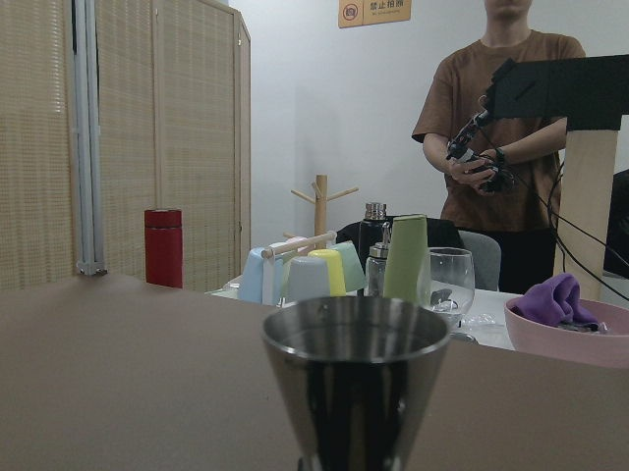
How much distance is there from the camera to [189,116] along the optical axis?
173.2 centimetres

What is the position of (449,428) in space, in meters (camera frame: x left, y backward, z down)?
(-0.104, -0.354, 0.148)

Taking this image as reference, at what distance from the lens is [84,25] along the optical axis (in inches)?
29.17

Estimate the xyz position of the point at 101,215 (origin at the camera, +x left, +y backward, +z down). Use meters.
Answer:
(0.370, -0.793, -0.040)

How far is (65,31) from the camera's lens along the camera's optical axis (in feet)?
3.976

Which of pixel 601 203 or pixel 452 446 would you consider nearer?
pixel 452 446

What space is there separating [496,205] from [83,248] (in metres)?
1.161

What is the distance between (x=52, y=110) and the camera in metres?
1.196

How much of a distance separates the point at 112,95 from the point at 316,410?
1.441 metres

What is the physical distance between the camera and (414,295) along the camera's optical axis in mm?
670

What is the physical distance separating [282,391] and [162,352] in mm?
336

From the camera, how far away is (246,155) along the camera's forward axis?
2111mm

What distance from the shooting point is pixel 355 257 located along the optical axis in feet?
2.756

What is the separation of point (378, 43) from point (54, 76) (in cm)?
176.4

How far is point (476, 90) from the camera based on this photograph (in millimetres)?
1495

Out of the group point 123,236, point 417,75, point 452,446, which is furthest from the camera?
point 417,75

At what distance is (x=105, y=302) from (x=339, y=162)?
2.113 m

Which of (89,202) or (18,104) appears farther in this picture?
(18,104)

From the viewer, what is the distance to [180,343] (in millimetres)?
513

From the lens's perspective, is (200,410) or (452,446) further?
(200,410)

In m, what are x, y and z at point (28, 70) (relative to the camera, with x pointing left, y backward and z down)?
(0.716, -1.137, -0.421)

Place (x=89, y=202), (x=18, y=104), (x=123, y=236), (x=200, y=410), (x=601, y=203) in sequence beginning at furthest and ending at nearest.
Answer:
1. (x=123, y=236)
2. (x=18, y=104)
3. (x=601, y=203)
4. (x=89, y=202)
5. (x=200, y=410)

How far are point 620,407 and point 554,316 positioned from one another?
0.949 feet
